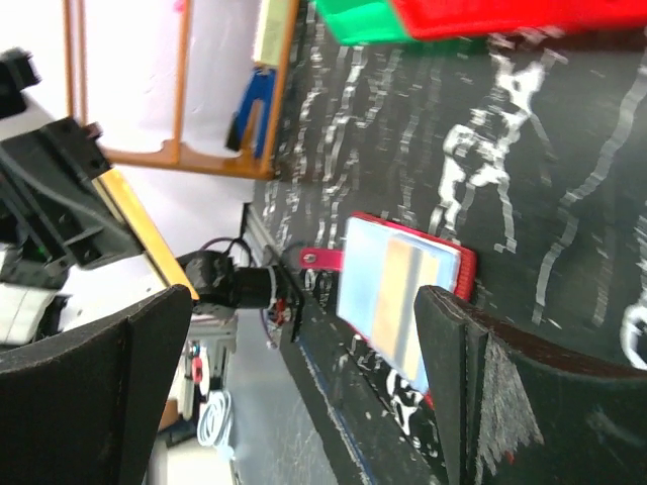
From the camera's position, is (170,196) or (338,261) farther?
(170,196)

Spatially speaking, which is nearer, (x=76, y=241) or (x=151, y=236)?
(x=151, y=236)

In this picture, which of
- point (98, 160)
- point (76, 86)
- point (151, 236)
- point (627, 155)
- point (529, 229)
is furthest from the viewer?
point (76, 86)

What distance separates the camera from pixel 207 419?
0.918m

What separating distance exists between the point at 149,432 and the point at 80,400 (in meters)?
0.036

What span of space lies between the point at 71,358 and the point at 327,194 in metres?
0.379

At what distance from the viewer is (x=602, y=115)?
0.169 metres

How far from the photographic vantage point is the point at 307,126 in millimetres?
521

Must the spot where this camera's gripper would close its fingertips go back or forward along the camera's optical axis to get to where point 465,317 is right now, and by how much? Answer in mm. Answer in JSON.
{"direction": "back", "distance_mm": 45}

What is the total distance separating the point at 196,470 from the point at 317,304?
2.291 metres

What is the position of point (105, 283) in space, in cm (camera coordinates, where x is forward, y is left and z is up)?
(61.3, 33.9, -5.8)

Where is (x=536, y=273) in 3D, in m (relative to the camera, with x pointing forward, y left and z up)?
(0.195, -0.104, -0.013)

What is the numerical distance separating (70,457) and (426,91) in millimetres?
287

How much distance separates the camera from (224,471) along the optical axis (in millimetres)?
922

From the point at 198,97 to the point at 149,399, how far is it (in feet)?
2.293

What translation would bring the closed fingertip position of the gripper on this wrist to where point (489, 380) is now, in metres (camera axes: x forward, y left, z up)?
(-0.064, -0.044, -0.012)

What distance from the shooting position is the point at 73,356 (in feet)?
0.267

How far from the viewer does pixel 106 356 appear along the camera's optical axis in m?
0.086

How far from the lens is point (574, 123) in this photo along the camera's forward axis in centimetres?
18.0

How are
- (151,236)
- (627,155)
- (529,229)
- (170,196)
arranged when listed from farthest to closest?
(170,196), (151,236), (529,229), (627,155)

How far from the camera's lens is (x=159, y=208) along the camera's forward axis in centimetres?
79.4

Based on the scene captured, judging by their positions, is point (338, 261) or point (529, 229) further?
point (338, 261)

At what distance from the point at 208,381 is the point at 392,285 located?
0.929 meters

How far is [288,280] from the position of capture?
1.799 feet

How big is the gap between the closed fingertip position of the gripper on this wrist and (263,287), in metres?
0.424

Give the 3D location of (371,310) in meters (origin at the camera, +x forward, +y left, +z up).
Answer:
(0.321, -0.038, -0.052)

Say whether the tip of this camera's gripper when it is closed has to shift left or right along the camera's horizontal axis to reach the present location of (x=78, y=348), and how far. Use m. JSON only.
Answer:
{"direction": "left", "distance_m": 0.046}
